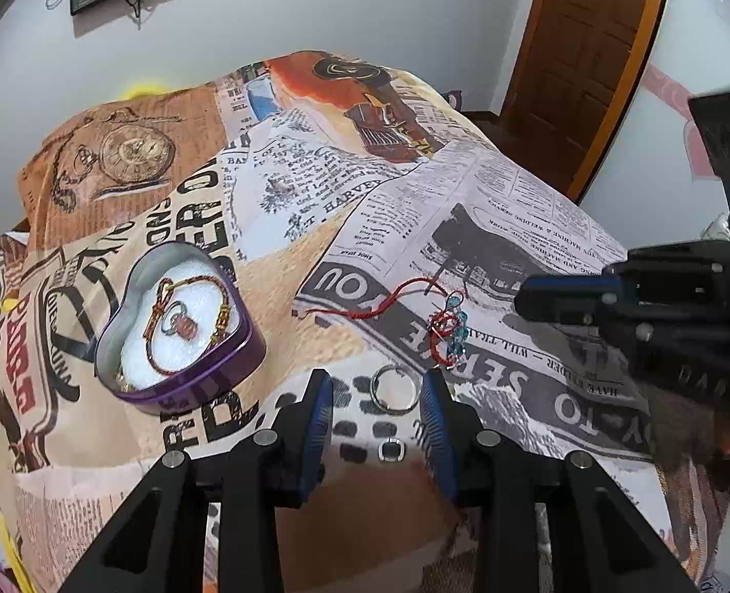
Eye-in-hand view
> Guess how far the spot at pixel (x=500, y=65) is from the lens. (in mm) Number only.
1539
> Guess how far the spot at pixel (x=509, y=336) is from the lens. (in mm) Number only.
150
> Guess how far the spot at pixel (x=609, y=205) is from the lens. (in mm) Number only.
891
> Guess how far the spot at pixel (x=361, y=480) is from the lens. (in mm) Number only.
105
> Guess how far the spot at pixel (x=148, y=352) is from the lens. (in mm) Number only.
142
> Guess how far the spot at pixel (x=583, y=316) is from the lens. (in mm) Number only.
111
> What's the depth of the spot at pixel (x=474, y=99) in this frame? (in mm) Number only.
1716
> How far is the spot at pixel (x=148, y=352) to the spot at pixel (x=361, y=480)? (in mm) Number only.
129
